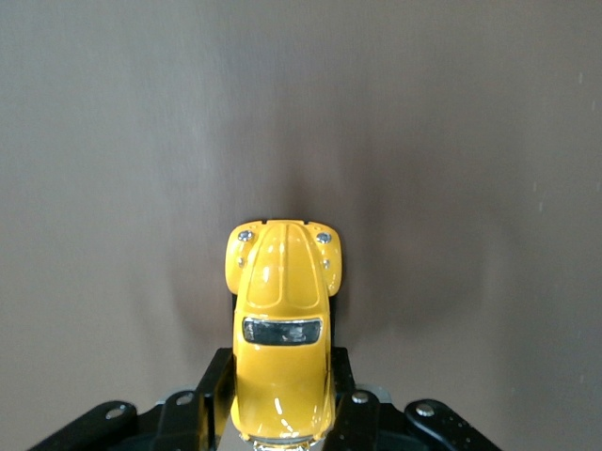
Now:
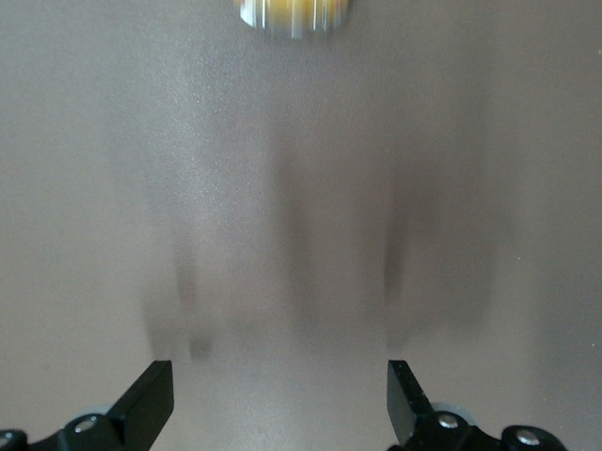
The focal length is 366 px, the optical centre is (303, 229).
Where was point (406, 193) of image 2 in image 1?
out of view
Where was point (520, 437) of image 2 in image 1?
on the gripper
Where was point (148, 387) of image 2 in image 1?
on the gripper
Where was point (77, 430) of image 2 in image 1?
on the gripper
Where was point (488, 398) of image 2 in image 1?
out of view
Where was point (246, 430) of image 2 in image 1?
out of view
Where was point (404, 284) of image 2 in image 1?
out of view
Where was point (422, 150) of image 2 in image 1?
out of view
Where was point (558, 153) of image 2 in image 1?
out of view
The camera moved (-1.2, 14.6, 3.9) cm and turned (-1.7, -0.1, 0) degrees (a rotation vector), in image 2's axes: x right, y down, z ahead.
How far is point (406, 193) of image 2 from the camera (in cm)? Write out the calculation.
In image 1: out of view, so can't triangulate
Depth: about 15.0 cm
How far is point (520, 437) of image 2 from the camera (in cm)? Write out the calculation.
In image 1: it moves with the camera, so can't triangulate
Depth: about 9.5 cm
